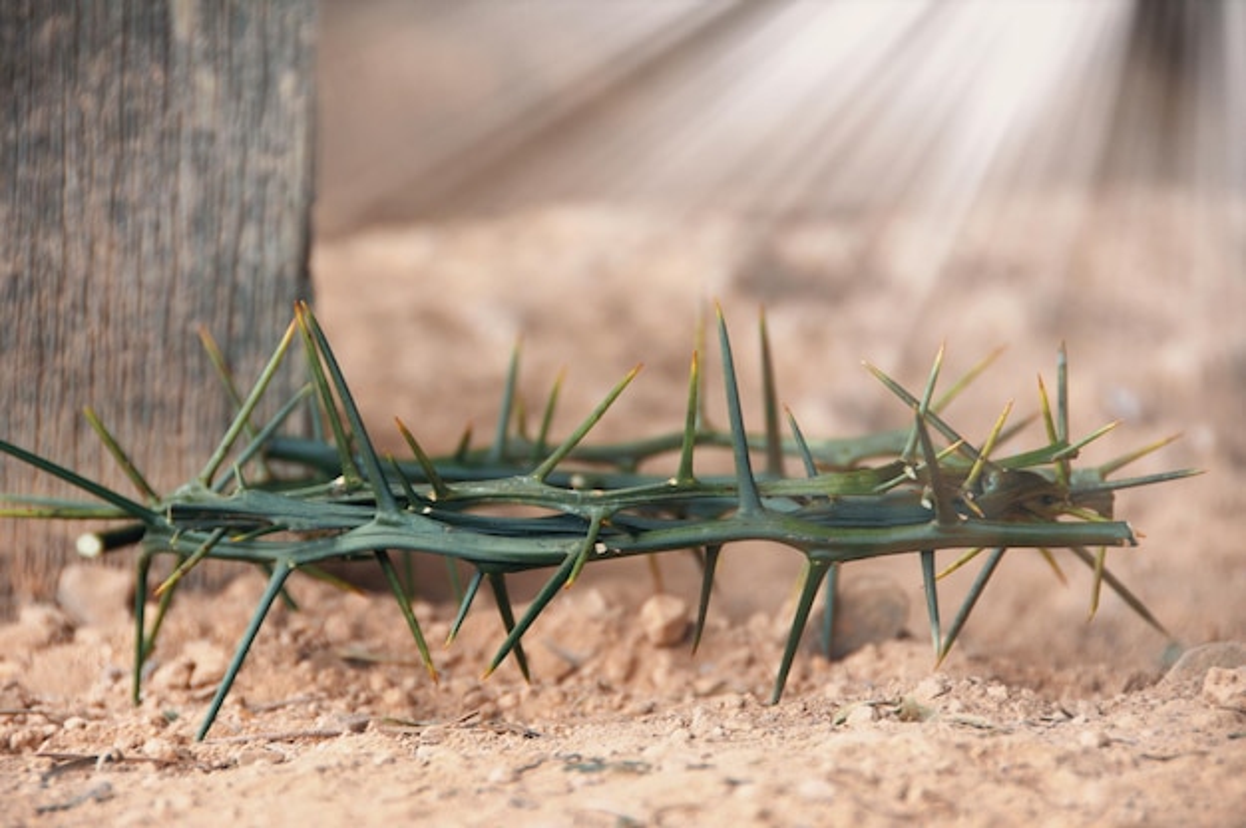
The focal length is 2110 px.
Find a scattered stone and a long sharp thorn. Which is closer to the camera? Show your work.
Scattered stone: pixel (864, 614), depth ≈ 47.4 cm
Long sharp thorn: pixel (353, 418), depth ≈ 39.0 cm
Compare the depths: 39.0 < 47.4
Answer: long sharp thorn
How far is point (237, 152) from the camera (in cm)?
51.8
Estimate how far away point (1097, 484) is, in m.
0.422
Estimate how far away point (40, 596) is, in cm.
50.0
